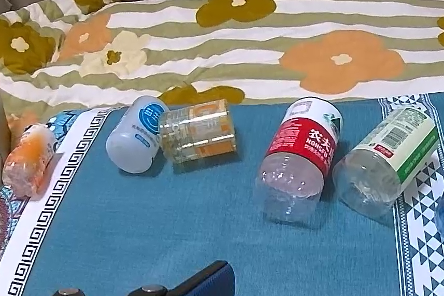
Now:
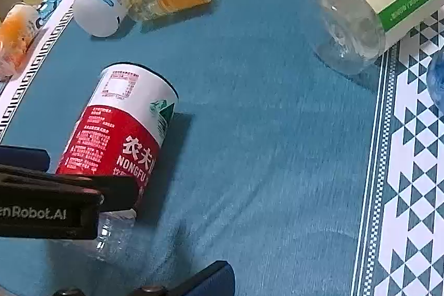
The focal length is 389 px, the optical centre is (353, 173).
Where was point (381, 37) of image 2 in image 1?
[398, 188]
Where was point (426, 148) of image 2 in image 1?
[437, 265]
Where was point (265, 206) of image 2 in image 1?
out of view
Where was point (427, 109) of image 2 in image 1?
[432, 237]
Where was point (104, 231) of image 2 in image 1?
out of view
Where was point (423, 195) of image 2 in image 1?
out of view
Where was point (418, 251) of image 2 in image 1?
out of view
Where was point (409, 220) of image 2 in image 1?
out of view
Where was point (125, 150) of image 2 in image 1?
hidden
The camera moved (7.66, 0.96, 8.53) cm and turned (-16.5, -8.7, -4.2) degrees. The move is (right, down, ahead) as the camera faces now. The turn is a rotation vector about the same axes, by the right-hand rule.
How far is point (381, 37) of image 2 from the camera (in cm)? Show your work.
In image 1: (398, 188)
Lens distortion: too large to triangulate
Depth ≈ 24.5 cm
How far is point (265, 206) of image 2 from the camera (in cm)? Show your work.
In image 1: out of view, so can't triangulate
Depth ≈ 23.5 cm
